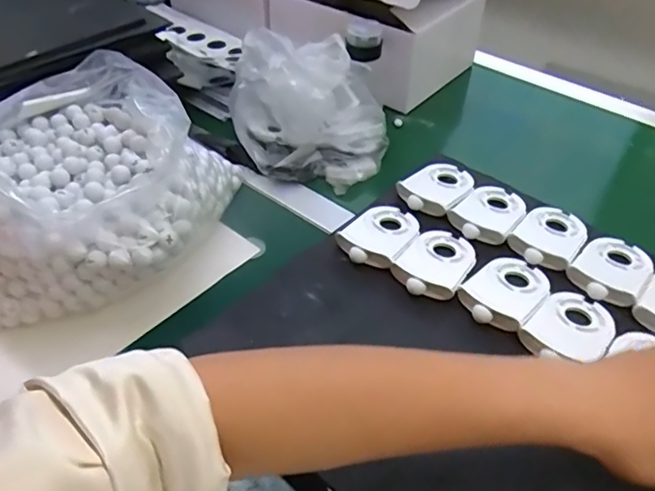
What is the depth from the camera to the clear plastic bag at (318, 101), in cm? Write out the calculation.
Opposite edges: (335, 34), (336, 195)
Actual size across the line of sight ≈ 18.3 cm
Size in the image = √((336 − 335)² + (195 − 34)²) = 161 px
Focal length ≈ 550 px
Distance = focal length × actual size / size in the image = 550 × 18.3 / 161 = 62.5 cm
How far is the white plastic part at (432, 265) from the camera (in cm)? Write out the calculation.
Opposite edges: (451, 233), (409, 293)
Actual size across the line of sight ≈ 6.4 cm
Size in the image = √((451 − 409)² + (293 − 233)²) = 73 px
Distance = focal length × actual size / size in the image = 550 × 6.4 / 73 = 48.2 cm
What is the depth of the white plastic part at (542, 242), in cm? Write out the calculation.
Opposite edges: (571, 214), (531, 263)
Actual size across the line of sight ≈ 6.0 cm
Size in the image = √((571 − 531)² + (263 − 214)²) = 63 px
Distance = focal length × actual size / size in the image = 550 × 6.0 / 63 = 52.4 cm
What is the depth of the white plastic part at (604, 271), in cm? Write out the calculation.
Opposite edges: (581, 252), (643, 289)
Actual size across the line of sight ≈ 6.4 cm
Size in the image = √((643 − 581)² + (289 − 252)²) = 72 px
Distance = focal length × actual size / size in the image = 550 × 6.4 / 72 = 48.9 cm
